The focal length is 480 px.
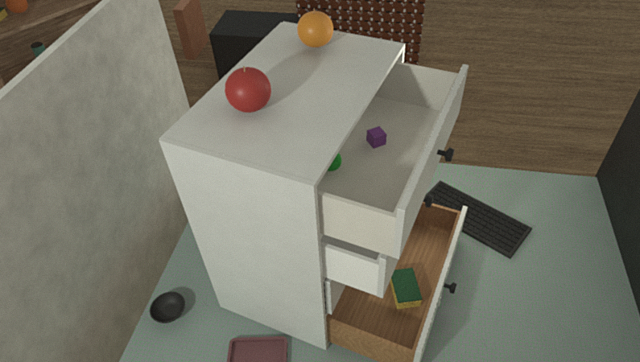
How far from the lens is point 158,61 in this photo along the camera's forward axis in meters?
1.380

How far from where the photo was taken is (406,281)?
1184mm

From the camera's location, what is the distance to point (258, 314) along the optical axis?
114.5 cm

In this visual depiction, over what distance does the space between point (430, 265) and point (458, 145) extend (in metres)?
1.520

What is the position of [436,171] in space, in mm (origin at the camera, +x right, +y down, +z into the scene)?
(375, -30, 1527)

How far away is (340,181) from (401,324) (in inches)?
17.22

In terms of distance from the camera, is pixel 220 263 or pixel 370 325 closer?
pixel 220 263

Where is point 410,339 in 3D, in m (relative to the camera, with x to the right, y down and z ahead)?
(0.213, 0.372, 1.112)

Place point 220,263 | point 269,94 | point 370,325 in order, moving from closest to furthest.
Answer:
point 269,94, point 220,263, point 370,325

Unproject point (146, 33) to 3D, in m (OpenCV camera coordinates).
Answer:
(-0.472, -0.401, 1.299)

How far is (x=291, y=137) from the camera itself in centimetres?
81.5

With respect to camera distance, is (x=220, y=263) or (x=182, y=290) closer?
(x=220, y=263)

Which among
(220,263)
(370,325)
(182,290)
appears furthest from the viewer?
(182,290)

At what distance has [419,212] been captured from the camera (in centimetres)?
131.6

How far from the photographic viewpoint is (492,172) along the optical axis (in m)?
1.513

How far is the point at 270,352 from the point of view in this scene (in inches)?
44.06

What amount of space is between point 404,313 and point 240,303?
400 mm

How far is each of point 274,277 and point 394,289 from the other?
34.7 cm

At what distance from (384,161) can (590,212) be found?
79.4 cm

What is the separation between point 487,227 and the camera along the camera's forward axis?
4.384ft

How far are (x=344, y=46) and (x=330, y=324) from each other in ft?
2.005

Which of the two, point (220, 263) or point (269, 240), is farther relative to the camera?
point (220, 263)

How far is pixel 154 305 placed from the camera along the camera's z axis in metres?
1.204
